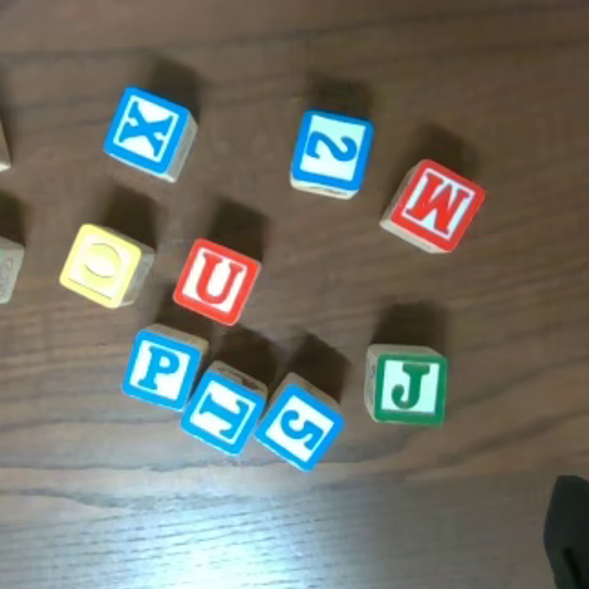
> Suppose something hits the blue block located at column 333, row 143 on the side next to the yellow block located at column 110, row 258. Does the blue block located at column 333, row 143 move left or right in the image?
Right
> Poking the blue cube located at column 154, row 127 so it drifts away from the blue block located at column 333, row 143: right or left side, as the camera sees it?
Right
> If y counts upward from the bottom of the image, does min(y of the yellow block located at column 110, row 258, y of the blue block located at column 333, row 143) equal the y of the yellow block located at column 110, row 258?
Yes
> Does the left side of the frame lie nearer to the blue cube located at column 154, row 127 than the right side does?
Yes
